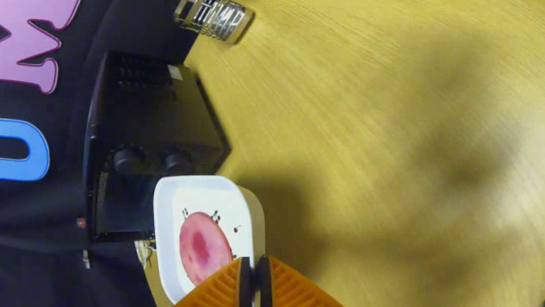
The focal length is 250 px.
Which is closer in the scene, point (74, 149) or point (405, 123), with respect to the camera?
point (405, 123)

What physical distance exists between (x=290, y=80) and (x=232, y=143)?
5.01 inches

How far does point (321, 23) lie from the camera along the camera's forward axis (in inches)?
10.38

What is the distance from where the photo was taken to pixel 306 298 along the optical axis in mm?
92

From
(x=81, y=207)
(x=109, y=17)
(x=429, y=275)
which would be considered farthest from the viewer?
(x=81, y=207)

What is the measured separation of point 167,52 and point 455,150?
2.373 feet

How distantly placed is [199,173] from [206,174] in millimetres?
13

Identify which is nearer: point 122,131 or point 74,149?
point 122,131

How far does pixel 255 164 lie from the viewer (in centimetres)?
30.8

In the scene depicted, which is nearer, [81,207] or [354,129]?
[354,129]

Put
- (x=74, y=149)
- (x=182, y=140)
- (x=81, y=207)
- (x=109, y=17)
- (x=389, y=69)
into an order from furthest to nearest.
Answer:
(x=81, y=207)
(x=74, y=149)
(x=109, y=17)
(x=182, y=140)
(x=389, y=69)

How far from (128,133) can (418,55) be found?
0.316 meters

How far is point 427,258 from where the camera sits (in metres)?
0.158

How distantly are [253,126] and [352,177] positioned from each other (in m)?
0.154

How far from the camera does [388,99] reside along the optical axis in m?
0.206

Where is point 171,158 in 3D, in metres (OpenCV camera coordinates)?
(-0.119, 0.007, 0.276)

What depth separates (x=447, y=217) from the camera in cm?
15.5

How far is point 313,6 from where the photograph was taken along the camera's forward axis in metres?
0.274

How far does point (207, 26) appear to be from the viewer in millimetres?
332

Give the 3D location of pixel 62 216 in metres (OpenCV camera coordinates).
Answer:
(-0.899, 0.320, 0.742)

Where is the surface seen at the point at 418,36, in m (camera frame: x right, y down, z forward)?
(0.144, -0.129, 0.184)

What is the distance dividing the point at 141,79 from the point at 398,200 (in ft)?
1.273

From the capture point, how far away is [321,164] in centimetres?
24.6
